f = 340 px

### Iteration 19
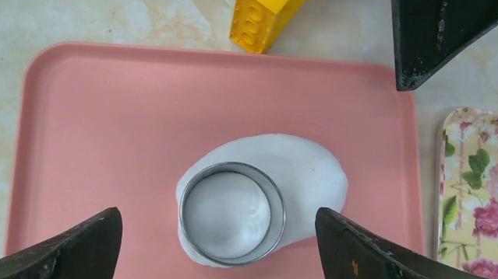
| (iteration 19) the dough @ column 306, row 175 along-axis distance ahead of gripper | 7.0 cm |

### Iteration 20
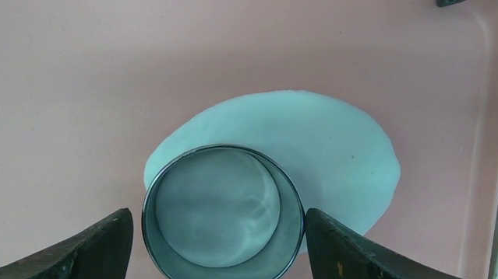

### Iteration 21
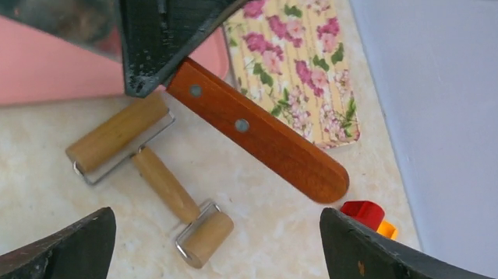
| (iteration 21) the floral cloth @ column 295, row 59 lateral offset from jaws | 10.1 cm right |
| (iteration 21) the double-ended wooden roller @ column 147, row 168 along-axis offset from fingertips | 13.7 cm |
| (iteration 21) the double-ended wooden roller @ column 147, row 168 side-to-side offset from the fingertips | 7.6 cm left |
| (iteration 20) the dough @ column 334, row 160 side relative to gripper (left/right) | Right |
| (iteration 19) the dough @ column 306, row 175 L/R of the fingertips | Right |
